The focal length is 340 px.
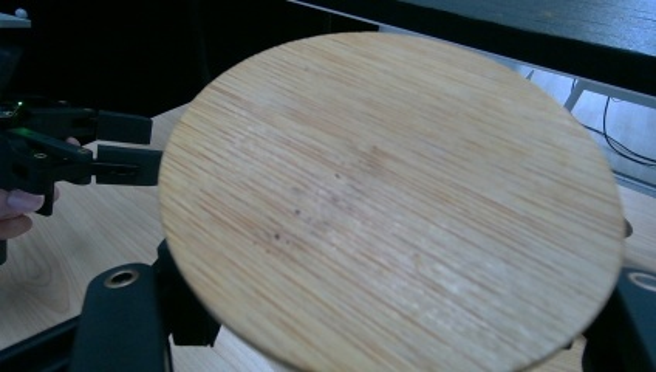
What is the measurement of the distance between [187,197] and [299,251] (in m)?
0.027

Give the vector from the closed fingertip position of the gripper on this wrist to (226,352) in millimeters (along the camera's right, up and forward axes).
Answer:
(-82, -113, 130)

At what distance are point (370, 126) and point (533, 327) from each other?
0.051m

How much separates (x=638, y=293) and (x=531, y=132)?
3.9 cm

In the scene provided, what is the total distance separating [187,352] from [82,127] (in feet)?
0.588

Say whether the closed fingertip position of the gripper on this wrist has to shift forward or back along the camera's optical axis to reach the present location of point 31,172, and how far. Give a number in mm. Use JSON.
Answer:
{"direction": "forward", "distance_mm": 58}

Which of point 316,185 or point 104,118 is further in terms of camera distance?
point 104,118

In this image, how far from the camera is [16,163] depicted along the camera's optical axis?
0.174 metres

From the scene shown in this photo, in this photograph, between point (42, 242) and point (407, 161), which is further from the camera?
point (42, 242)

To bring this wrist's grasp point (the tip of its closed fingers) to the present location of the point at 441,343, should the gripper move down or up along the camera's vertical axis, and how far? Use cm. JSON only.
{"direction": "down", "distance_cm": 1.8}

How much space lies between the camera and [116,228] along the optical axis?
0.332 metres

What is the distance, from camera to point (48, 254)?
0.302 metres

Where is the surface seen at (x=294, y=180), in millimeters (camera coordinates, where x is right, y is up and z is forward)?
(-7, 1, 72)

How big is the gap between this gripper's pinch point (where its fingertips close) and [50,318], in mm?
280

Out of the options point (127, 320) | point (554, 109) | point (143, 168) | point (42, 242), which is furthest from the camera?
point (42, 242)

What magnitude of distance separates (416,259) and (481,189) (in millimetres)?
22

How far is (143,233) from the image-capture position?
1.078ft

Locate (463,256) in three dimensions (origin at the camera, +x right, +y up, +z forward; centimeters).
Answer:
(2.5, -1.3, 6.2)

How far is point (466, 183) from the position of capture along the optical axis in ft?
0.232

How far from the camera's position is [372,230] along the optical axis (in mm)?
65

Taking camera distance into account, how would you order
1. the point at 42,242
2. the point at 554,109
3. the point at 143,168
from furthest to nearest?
the point at 42,242, the point at 143,168, the point at 554,109

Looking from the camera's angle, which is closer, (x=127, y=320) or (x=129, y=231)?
(x=127, y=320)

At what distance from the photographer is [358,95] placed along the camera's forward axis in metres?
0.087

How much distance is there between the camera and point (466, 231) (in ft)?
0.212

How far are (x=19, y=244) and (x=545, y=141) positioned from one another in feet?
1.356

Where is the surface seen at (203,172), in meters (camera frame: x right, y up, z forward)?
(-0.027, 0.003, 0.074)

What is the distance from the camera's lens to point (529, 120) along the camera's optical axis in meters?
0.081
